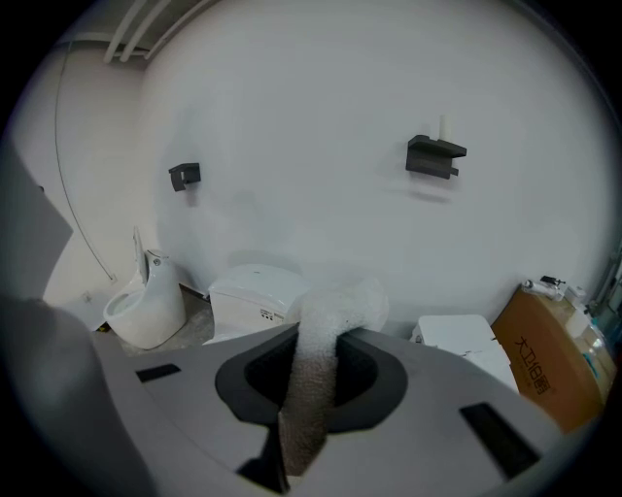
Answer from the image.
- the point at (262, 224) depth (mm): 706
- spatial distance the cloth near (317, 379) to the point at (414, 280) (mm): 734
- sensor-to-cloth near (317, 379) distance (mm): 73
